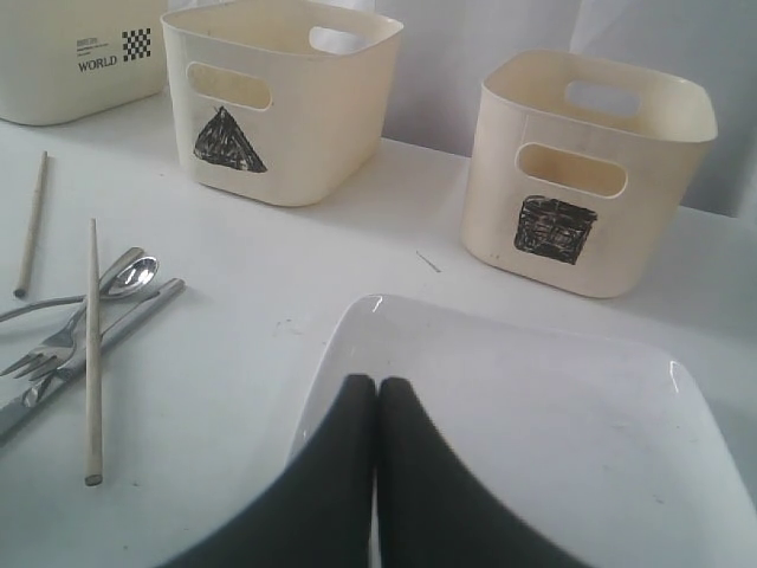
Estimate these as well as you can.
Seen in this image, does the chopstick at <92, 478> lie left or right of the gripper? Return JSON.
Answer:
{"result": "left"}
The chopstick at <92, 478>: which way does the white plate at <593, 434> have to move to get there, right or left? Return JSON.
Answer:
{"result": "left"}
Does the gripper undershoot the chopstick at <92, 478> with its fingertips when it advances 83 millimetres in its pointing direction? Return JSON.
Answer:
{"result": true}
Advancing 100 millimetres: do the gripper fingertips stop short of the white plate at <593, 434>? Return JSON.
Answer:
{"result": true}
